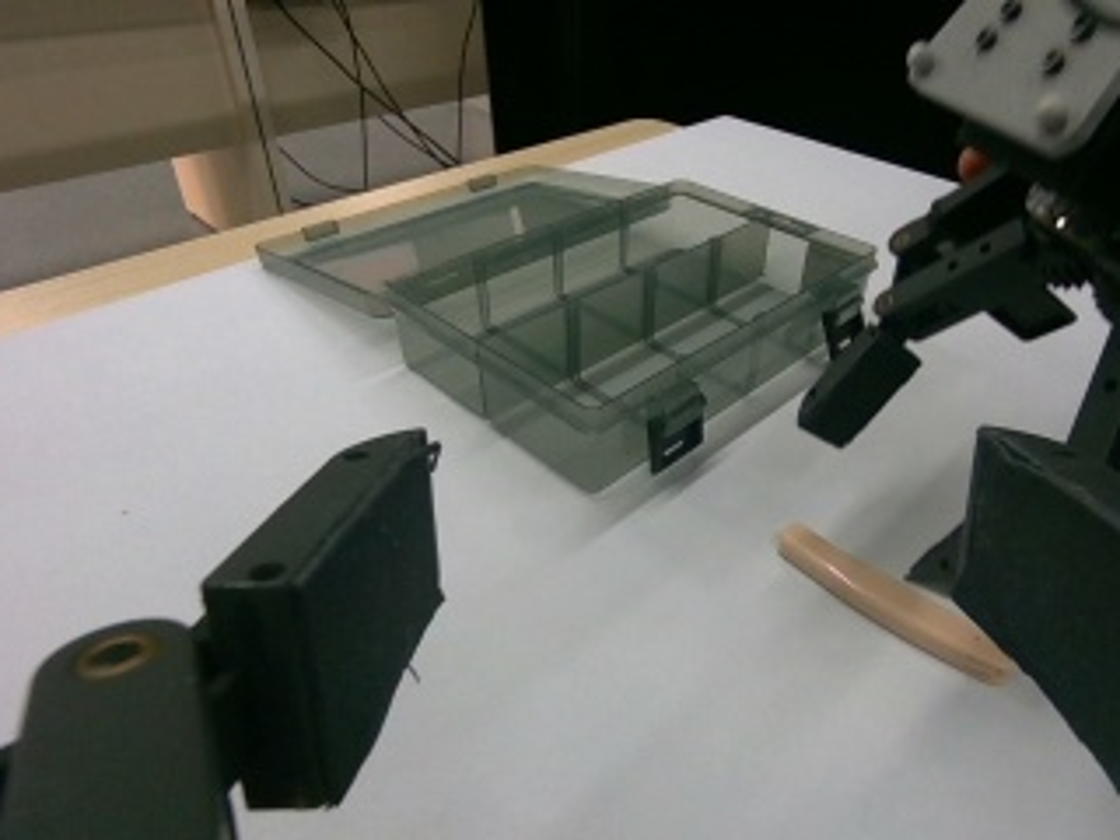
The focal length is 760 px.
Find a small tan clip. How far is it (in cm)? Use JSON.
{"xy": [880, 596], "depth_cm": 24.2}
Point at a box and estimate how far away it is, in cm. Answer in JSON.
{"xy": [607, 306], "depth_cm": 33.6}
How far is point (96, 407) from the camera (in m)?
0.312
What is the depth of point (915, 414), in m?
0.337
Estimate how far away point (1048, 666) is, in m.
0.084
